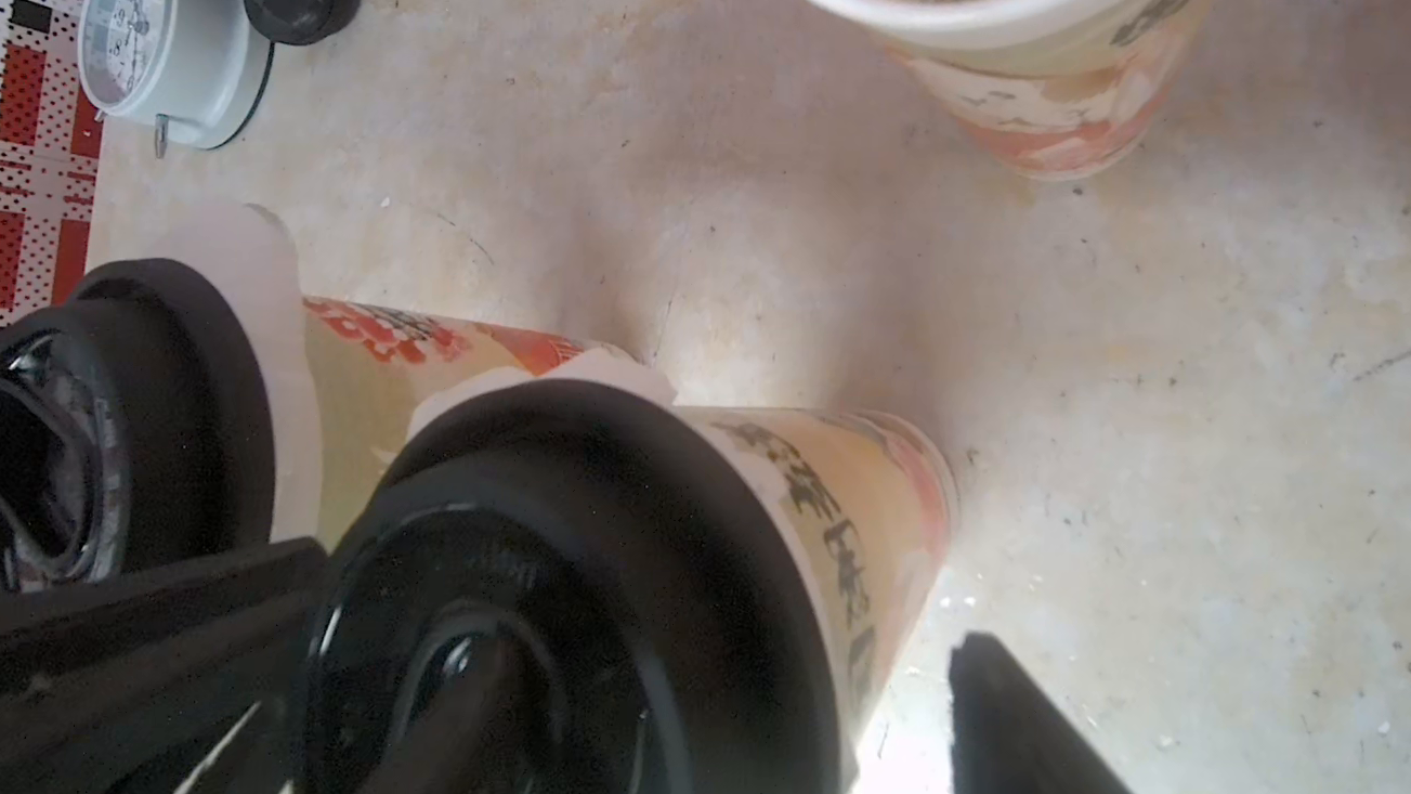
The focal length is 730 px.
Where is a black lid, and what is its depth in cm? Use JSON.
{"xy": [560, 524], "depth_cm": 9.0}
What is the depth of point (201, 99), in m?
0.43
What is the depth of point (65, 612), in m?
0.10
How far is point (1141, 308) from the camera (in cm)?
22.9
